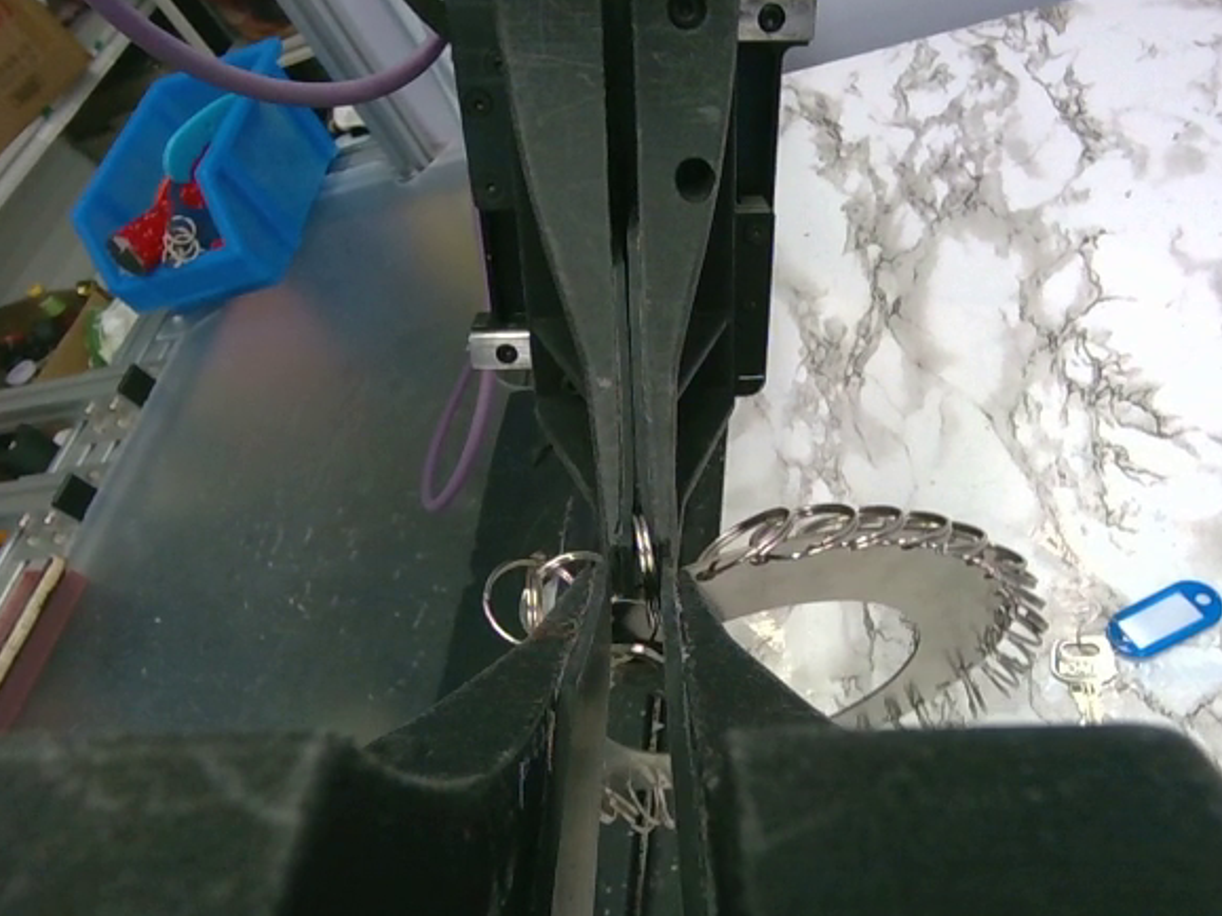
(1) What's the blue tag at <1178, 613>'s width? No need to be exact.
Solution: 21mm
(2) Next: overall length of the blue tag at <1178, 613>. No need to be exact.
Solution: 49mm
(3) Find the distance between the blue tag at <1178, 613> and the camera. No need to be exact.
Solution: 349mm
